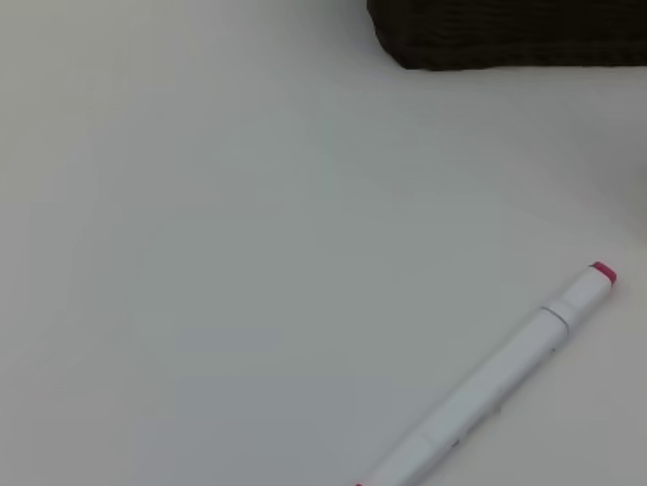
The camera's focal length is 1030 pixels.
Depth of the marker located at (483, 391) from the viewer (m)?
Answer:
0.38
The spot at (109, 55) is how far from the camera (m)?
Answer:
0.53
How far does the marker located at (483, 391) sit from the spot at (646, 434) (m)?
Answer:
0.06
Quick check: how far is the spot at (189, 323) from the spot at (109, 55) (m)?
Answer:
0.18
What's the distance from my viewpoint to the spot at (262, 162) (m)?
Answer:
0.48
